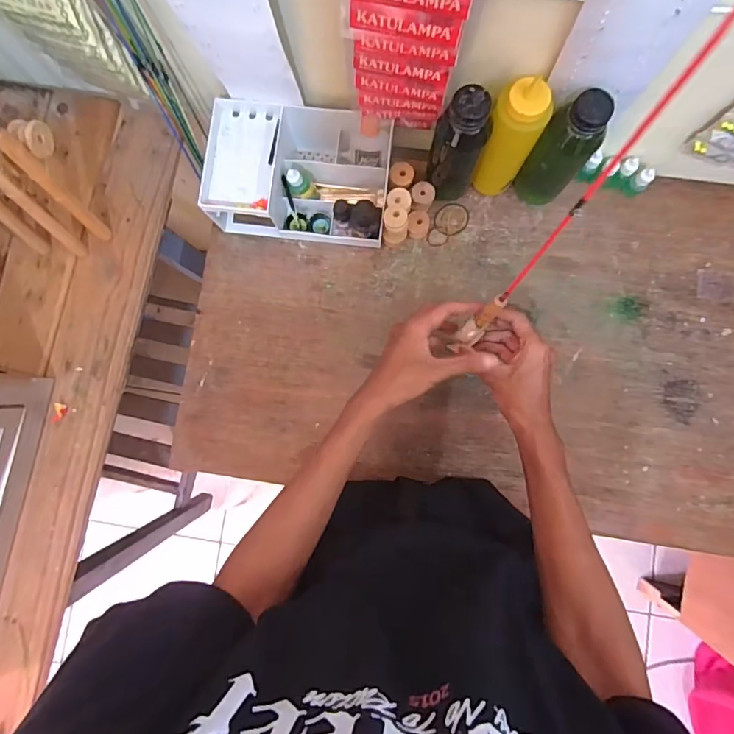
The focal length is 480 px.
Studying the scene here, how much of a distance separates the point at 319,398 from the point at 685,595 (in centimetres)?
103.8

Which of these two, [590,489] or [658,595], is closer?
[590,489]

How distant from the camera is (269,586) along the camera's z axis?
417 millimetres

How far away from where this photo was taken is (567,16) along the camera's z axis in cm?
42.9

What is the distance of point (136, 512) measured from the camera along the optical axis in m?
1.384

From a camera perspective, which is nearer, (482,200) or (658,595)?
(482,200)

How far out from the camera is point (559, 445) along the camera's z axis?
49.1cm

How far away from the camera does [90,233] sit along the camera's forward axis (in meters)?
0.593

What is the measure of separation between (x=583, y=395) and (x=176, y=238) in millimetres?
631

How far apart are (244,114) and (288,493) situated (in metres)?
0.478

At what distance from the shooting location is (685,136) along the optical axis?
572 millimetres

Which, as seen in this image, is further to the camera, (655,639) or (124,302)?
(655,639)

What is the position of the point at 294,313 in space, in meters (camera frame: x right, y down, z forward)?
(-0.103, -0.075, 0.671)

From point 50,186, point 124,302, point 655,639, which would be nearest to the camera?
point 50,186

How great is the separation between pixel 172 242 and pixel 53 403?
284mm

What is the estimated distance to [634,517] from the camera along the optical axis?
652 mm

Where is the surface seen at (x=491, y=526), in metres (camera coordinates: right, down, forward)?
(0.133, 0.171, 0.531)

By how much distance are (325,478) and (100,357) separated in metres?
0.342

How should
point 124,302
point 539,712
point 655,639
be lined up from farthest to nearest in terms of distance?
1. point 655,639
2. point 124,302
3. point 539,712

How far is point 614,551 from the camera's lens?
135.8cm

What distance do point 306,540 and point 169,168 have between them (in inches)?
19.44

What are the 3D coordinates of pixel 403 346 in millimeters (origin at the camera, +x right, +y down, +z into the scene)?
(37, -22, 493)

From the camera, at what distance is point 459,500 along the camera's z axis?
55.8 centimetres
